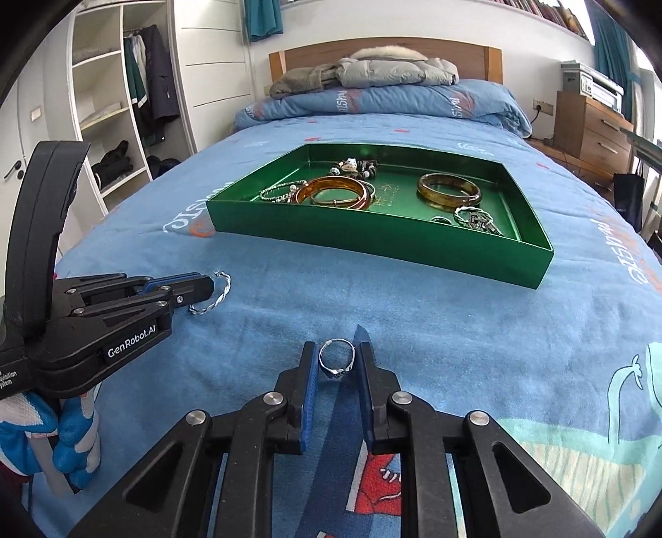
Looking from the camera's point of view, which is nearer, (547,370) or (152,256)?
(547,370)

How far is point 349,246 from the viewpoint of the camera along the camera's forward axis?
19.1 centimetres

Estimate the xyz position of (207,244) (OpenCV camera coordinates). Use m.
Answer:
(-0.129, -0.037, 0.227)

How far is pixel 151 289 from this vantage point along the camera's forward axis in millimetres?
135

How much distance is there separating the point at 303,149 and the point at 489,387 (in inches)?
15.19

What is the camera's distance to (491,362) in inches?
4.49

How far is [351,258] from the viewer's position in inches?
7.31

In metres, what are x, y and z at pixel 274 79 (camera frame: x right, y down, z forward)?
(-0.449, -1.461, 1.369)

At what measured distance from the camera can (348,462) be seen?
9.0 centimetres

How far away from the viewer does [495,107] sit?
81.7 centimetres

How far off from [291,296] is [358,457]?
0.348 ft

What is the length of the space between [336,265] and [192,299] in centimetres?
10.6

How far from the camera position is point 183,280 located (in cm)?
15.0

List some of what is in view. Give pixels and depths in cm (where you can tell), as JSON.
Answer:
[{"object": "twisted silver hoop bracelet", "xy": [219, 294]}, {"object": "open wardrobe", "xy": [108, 123]}, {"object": "green tray", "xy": [372, 240], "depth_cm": 18.0}, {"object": "small silver ring", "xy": [337, 358]}]

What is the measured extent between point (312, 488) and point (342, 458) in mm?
20

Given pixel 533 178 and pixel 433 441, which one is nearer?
pixel 433 441

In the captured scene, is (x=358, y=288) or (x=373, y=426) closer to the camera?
(x=373, y=426)

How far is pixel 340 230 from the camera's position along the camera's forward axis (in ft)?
0.606
